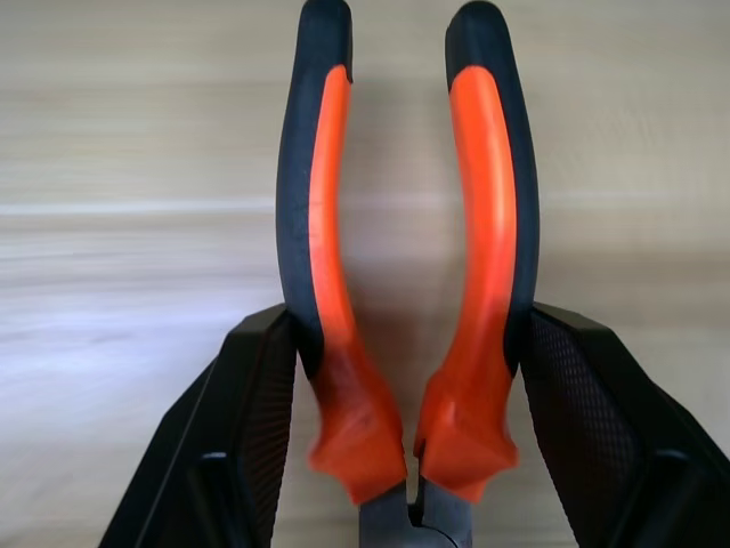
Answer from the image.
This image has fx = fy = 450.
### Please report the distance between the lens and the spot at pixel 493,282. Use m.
0.084m.

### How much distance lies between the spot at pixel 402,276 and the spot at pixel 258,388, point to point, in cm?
6.2cm.

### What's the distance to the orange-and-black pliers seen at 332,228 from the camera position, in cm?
8.5cm.

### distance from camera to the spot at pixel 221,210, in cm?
12.4cm.

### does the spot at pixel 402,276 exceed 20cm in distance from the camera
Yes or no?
No.

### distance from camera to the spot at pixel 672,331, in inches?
4.9in.

